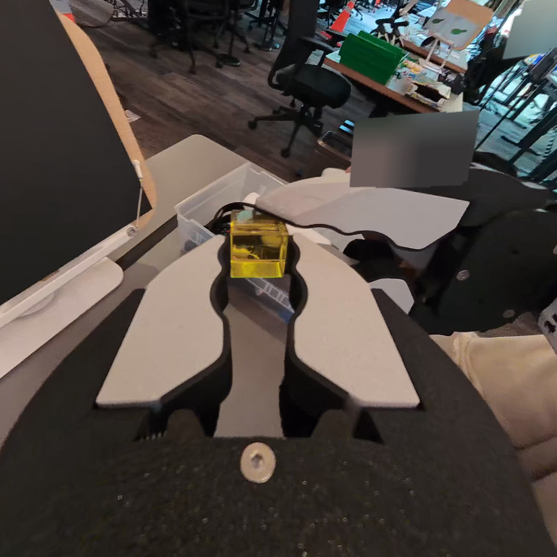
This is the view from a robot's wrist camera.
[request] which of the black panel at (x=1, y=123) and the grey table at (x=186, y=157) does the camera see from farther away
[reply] grey table
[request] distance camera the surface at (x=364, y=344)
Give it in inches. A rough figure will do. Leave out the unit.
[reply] 3
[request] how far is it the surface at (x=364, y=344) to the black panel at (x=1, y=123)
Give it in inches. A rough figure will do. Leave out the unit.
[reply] 13
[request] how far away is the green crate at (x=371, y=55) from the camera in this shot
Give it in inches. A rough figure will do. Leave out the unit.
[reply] 53
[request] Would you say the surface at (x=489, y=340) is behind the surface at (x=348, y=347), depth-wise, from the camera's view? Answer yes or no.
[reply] Yes.
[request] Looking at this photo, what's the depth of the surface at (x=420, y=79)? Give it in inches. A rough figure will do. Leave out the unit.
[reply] 58
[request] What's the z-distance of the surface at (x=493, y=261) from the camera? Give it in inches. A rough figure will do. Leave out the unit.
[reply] 6
